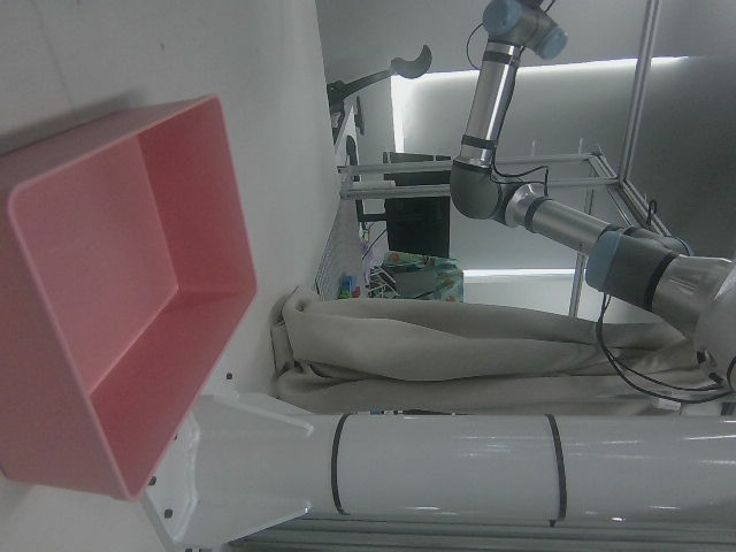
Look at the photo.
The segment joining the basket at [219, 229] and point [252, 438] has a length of 26.3 centimetres.
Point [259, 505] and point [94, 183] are 41.2 centimetres apart.
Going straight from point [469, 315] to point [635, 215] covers 74.4 centimetres.
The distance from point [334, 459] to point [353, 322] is 39.0 centimetres.
